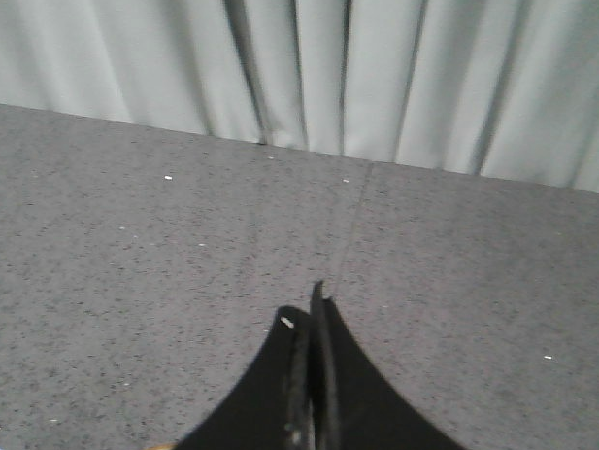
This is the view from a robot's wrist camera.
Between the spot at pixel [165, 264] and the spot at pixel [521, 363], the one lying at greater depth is the spot at pixel [165, 264].
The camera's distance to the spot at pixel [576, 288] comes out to 48.3 cm.
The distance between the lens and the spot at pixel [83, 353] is 42.5 cm.
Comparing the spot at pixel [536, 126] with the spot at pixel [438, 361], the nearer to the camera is the spot at pixel [438, 361].
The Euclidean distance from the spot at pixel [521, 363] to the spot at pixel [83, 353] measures 38.2 cm.
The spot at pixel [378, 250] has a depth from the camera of 51.8 cm.
